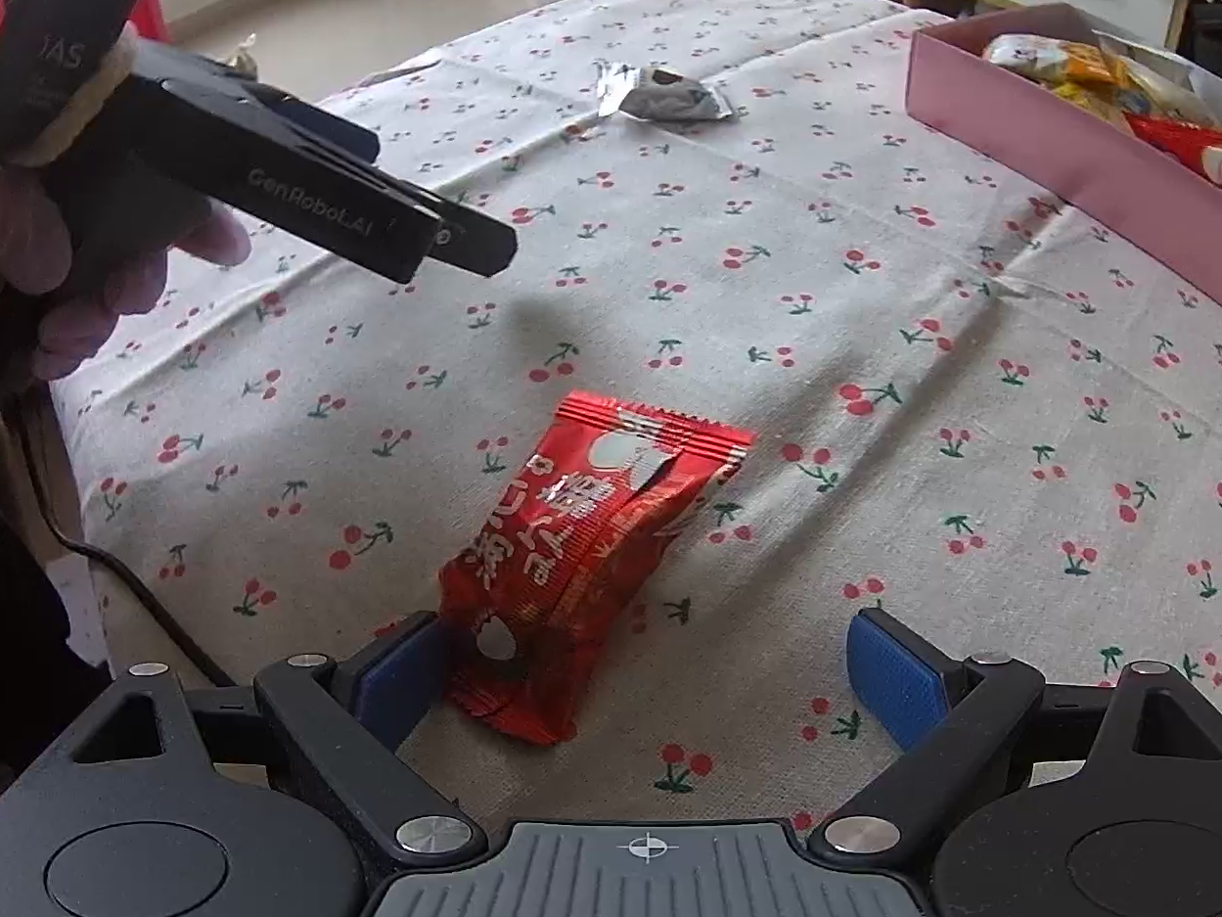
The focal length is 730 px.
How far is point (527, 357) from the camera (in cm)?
21.5
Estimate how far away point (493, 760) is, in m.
0.137
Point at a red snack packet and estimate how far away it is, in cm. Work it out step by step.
Pixel: (617, 479)
Opposite edges: (469, 713), (658, 408)
Span in pixels = sqrt((658 - 469)^2 + (713 - 408)^2) = 359 px
Physical span ≈ 7.7 cm
Distance = focal length * physical span / span in pixels = 730 * 7.7 / 359 = 15.7 cm
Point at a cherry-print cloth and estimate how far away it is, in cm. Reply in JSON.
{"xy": [1019, 443], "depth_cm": 18.9}
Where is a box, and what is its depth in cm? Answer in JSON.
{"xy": [1199, 231], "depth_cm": 22.3}
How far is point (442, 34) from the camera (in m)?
1.466
